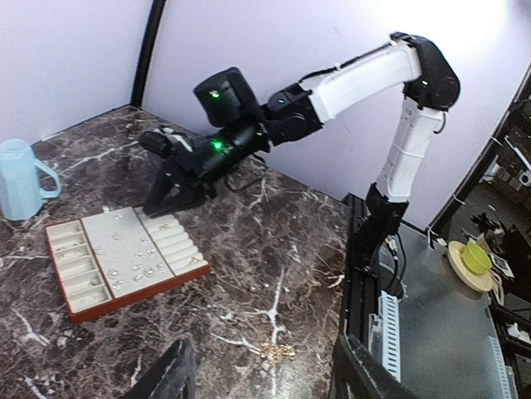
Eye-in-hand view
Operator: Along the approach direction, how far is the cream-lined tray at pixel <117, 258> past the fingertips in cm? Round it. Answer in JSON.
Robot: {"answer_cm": 22}
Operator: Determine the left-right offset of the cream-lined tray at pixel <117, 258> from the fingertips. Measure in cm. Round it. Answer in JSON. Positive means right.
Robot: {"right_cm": -20}
